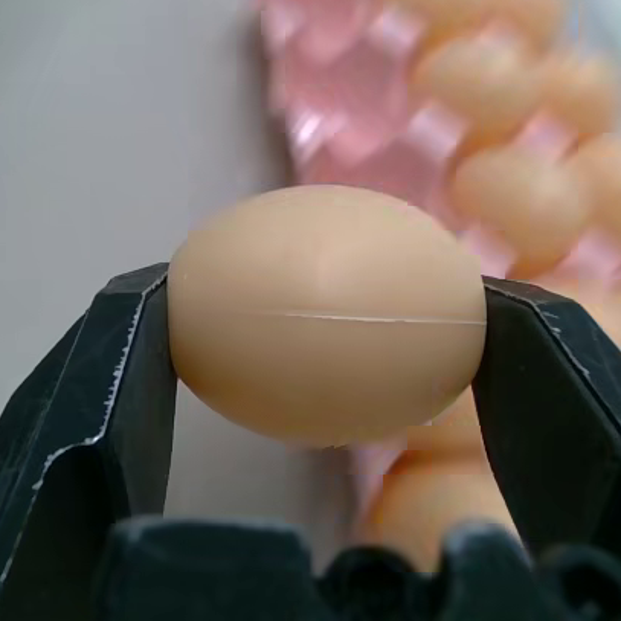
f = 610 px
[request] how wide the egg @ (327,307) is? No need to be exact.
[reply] 4 cm
